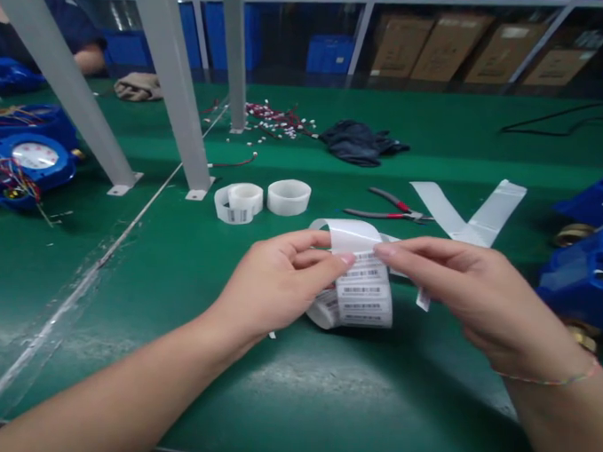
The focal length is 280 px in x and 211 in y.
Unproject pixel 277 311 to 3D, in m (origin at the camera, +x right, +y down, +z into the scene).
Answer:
(-0.016, 0.076, 0.177)

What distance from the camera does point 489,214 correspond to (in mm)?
504

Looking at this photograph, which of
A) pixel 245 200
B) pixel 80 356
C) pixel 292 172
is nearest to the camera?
pixel 80 356

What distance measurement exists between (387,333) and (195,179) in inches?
15.71

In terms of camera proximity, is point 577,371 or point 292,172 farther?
point 292,172

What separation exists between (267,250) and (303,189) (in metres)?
0.252

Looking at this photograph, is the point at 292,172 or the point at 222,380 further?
the point at 292,172

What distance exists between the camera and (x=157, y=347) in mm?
166

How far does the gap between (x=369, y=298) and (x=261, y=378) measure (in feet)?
0.464

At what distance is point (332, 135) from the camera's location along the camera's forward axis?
65.6 cm

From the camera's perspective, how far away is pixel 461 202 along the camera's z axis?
529 millimetres

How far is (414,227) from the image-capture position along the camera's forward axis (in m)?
0.454

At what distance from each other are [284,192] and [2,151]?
42.4cm

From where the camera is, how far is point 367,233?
246 millimetres

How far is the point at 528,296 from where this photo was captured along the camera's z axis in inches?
8.14

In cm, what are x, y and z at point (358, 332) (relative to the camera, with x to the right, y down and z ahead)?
(5.9, 15.0, 28.9)

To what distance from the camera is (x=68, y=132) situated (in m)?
0.466

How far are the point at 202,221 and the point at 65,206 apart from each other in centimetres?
23.5

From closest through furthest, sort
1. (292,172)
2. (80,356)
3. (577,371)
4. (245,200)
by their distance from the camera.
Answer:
(577,371), (80,356), (245,200), (292,172)

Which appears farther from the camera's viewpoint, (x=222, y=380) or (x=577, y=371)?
(x=222, y=380)

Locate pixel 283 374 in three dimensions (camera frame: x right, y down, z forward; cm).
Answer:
(-1.7, 18.7, 24.3)

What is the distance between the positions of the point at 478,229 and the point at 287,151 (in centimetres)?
39.9

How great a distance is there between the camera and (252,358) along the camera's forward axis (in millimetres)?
253
